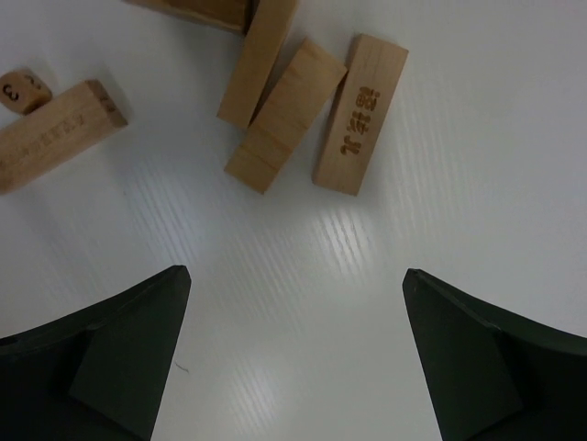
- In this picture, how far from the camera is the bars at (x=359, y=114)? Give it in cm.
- around 17.9 cm
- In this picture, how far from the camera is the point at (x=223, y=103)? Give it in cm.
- around 16.6 cm
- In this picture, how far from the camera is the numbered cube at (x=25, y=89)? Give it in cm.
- around 16.6 cm
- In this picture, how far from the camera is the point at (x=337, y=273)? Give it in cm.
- around 22.4 cm
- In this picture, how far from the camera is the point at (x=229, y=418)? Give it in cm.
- around 26.2 cm
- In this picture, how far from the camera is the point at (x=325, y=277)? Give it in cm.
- around 22.5 cm
